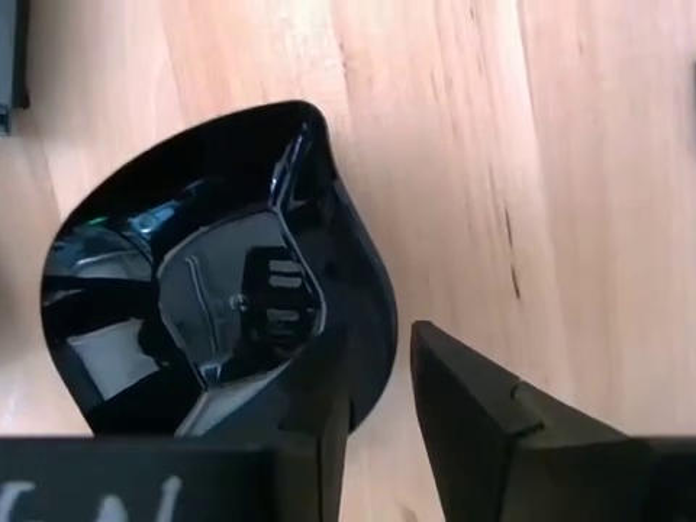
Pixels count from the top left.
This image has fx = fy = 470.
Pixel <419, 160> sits 127 mm from the camera.
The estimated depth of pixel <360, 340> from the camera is 112 mm.
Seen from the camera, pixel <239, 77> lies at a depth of 130 mm.
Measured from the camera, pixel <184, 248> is 113 mm away.
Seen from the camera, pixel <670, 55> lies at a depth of 117 mm.
